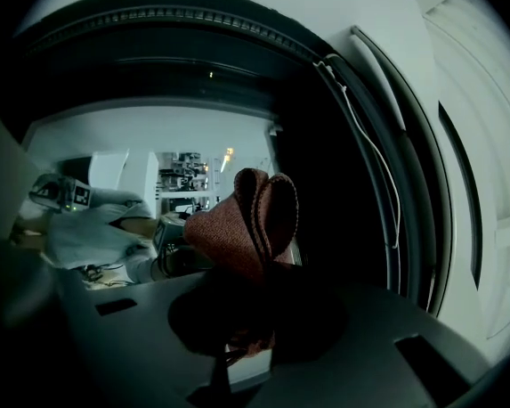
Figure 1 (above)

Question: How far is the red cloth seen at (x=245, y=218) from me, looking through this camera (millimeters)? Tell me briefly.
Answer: Depth: 101 millimeters.

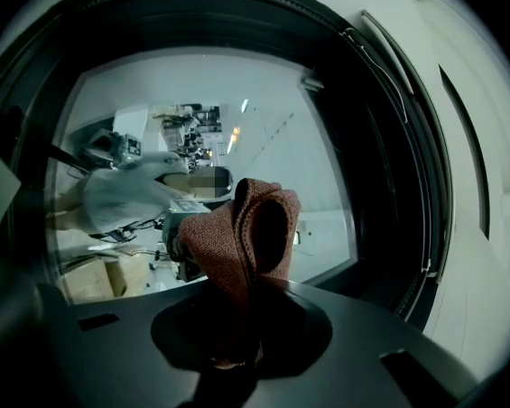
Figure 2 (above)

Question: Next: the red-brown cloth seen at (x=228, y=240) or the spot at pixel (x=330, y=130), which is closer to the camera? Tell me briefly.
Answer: Looks like the red-brown cloth seen at (x=228, y=240).

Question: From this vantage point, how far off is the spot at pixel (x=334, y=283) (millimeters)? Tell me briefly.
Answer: 241 millimeters, roughly.

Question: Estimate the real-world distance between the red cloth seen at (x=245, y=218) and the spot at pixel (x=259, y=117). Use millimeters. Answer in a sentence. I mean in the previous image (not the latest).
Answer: The distance is about 346 millimeters.

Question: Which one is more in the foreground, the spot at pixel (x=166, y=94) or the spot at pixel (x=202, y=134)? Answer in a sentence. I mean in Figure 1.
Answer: The spot at pixel (x=166, y=94) sits closer.

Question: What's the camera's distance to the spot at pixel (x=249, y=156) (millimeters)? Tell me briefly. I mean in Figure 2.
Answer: Roughly 3777 millimeters from the viewpoint.

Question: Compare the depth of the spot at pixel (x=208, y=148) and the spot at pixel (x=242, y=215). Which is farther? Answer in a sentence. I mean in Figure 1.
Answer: The spot at pixel (x=208, y=148) is deeper.

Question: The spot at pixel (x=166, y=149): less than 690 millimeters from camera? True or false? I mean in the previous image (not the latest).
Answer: True.

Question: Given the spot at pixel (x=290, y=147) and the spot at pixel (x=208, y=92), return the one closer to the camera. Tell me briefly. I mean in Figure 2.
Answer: the spot at pixel (x=208, y=92)

